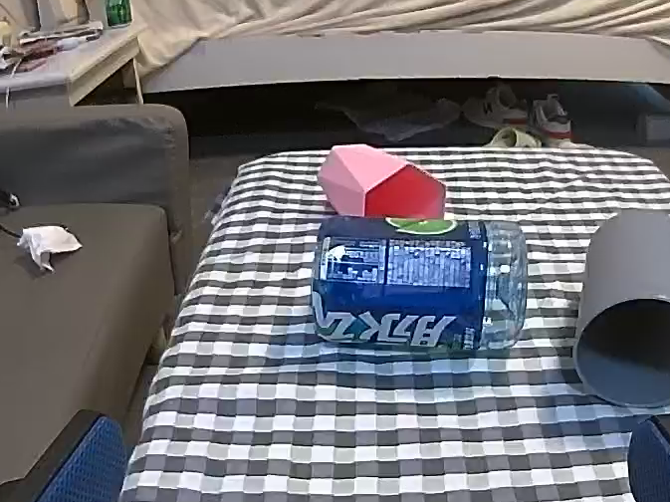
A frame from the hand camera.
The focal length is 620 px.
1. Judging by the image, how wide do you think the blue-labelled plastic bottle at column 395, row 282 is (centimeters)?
about 6.7cm
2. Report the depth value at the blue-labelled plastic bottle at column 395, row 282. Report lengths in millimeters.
about 306mm
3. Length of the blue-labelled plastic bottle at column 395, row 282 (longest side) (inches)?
about 4.3in
